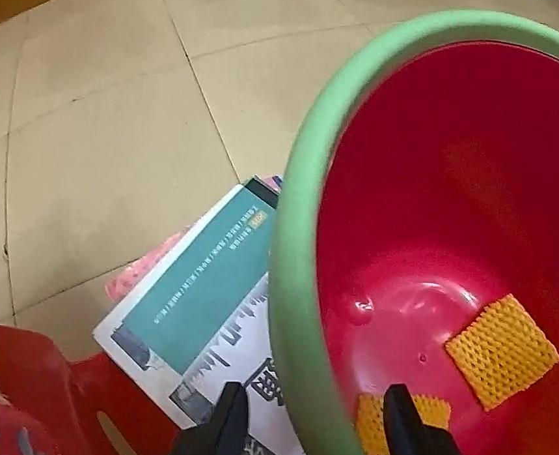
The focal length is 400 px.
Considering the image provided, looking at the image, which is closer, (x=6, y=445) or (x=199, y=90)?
(x=6, y=445)

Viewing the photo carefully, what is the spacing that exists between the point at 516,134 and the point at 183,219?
0.627 m

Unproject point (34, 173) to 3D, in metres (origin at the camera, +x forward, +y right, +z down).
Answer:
(0.780, -0.552, -0.142)

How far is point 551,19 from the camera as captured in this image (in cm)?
122.9

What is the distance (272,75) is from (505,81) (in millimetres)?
821

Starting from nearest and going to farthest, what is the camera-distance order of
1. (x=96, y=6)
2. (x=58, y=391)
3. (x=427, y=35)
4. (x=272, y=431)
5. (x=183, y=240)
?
(x=427, y=35) < (x=58, y=391) < (x=272, y=431) < (x=183, y=240) < (x=96, y=6)

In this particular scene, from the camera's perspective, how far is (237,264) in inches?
14.51

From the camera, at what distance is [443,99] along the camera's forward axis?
15.6 centimetres

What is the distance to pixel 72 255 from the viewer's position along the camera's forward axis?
2.254 ft

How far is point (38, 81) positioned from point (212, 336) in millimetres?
1004

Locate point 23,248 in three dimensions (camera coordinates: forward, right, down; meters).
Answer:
(0.693, -0.521, 0.021)

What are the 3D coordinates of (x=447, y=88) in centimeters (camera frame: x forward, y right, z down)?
(15.3, 6.9, -6.1)

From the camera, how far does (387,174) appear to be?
0.177m

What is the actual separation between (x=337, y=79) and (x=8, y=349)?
240 mm

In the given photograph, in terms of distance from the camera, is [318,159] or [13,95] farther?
[13,95]

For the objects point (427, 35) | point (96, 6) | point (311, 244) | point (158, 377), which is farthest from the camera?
point (96, 6)

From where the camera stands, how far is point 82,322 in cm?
62.6

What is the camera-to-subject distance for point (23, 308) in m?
0.635

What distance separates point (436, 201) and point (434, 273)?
0.142ft

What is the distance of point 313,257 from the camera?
0.329 ft

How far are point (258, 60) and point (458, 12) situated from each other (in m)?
0.877

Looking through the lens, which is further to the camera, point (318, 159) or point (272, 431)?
point (272, 431)

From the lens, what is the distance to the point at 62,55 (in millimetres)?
981
